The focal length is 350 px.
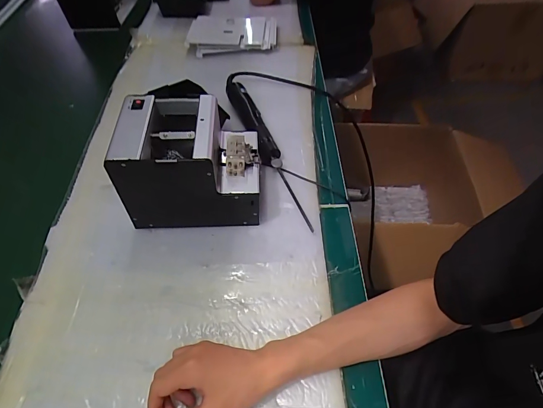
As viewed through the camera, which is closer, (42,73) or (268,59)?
(268,59)

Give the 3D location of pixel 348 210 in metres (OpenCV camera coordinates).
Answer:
(0.120, 0.010, 0.546)

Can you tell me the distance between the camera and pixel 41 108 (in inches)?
47.68

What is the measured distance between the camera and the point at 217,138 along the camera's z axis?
19.50 inches

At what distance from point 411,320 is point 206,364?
220 millimetres

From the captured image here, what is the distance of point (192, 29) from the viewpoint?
0.824m

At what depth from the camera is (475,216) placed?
1.516 m

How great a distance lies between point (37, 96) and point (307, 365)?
4.183 feet

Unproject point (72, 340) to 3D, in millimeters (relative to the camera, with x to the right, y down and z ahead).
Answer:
(-237, 162, 416)

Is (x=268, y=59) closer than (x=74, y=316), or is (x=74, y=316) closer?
(x=74, y=316)

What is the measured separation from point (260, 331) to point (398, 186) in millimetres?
1069

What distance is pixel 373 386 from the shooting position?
391mm

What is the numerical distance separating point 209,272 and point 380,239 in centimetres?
52.2

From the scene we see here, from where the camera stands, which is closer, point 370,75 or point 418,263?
point 418,263

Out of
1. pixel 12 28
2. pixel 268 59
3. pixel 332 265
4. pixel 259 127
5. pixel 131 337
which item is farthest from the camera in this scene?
pixel 12 28

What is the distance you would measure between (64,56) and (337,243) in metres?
1.003

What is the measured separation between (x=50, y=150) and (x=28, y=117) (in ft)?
0.482

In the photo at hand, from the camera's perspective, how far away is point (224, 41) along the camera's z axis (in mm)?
803

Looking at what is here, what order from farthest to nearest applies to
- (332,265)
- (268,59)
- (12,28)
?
(12,28) → (268,59) → (332,265)

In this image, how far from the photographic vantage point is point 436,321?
384 mm

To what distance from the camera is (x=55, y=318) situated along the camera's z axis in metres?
0.434

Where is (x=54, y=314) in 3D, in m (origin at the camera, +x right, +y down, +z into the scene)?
(-0.271, 0.138, 0.437)

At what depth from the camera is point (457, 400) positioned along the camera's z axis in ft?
1.423
